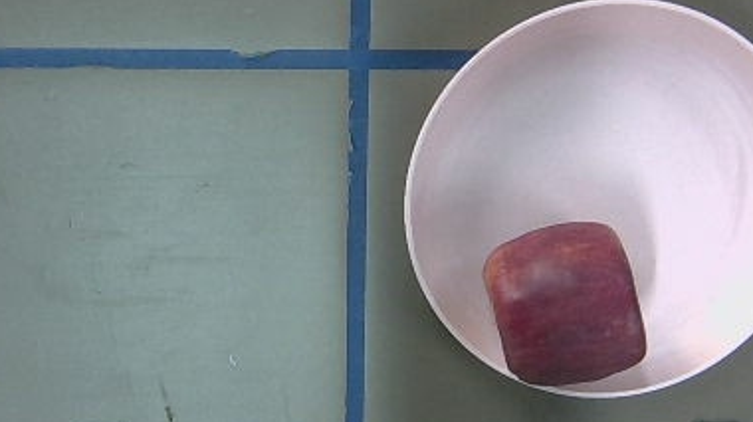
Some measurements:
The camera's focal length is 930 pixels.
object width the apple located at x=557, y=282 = 6.2 cm
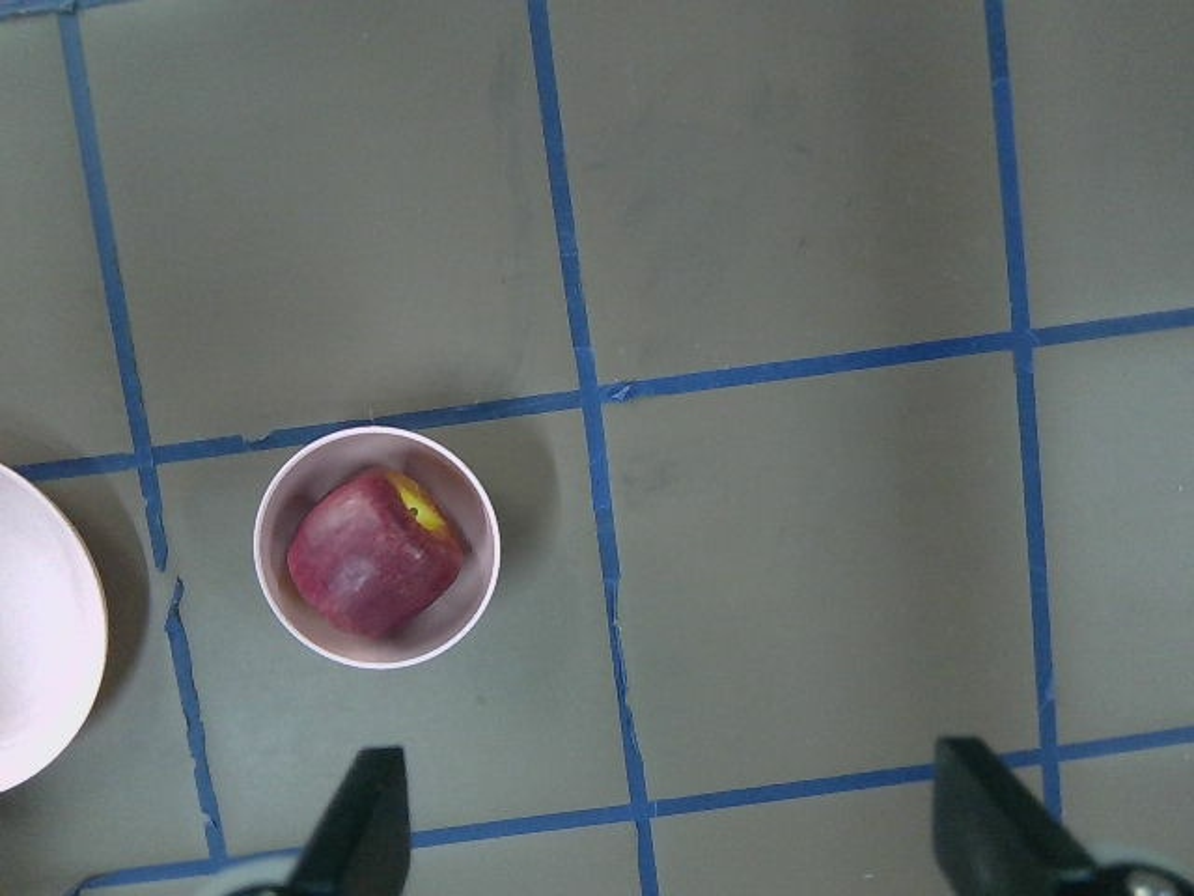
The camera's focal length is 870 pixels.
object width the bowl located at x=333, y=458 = 11.9 cm
